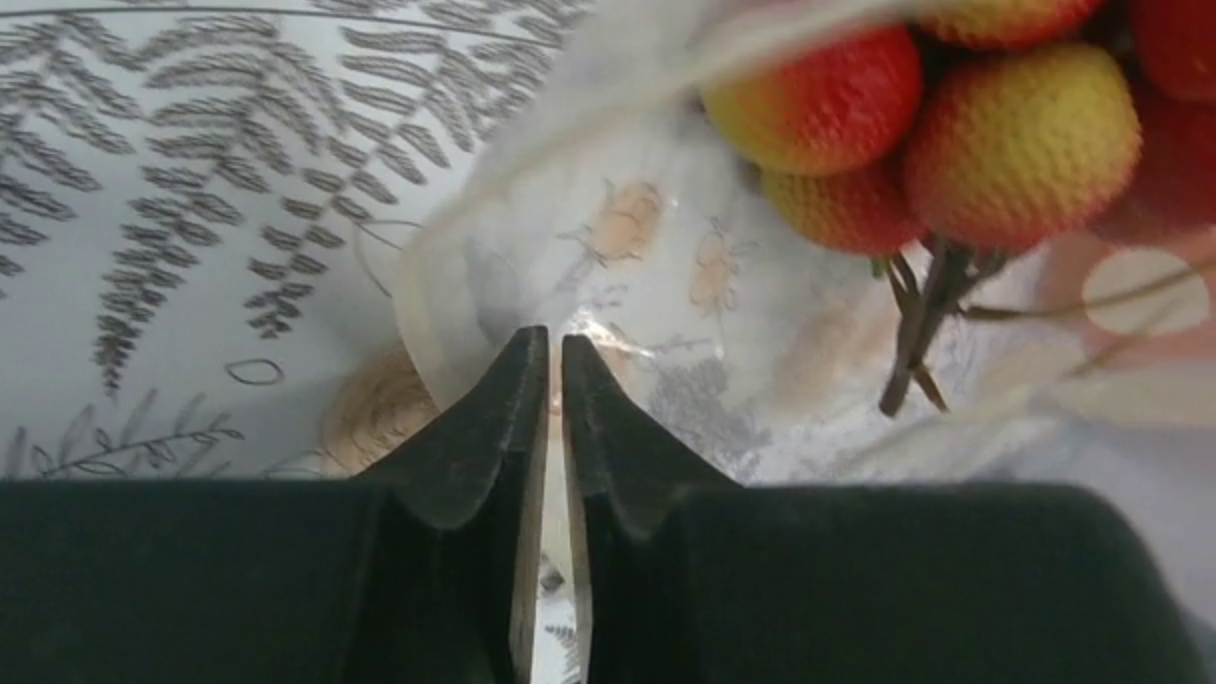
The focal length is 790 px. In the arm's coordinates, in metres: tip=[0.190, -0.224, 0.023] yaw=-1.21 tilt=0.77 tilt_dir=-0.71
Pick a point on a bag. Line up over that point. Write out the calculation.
Bag: pixel (609, 223)
Spot straight below the gripper: (521, 326)
Offset right in the picture ≈ 0.022 m
Offset up in the picture ≈ 0.016 m
Picture right, in the arm's axes = (cos(yaw), sin(yaw)) = (cos(-1.21), sin(-1.21)) = (0.353, -0.936)
Picture up, in the arm's axes = (-sin(yaw), cos(yaw)) = (0.936, 0.353)
Move = offset right · picture right + offset up · picture up = 0.022 · (0.353, -0.936) + 0.016 · (0.936, 0.353) = (0.023, -0.015) m
New position = tip + move = (0.190, -0.224) + (0.023, -0.015) = (0.213, -0.239) m
Length of the move = √(0.023² + (-0.015)²) = 0.027 m
Lined up before the move (within 0.02 m)? 0.027 ≥ 0.02, so no
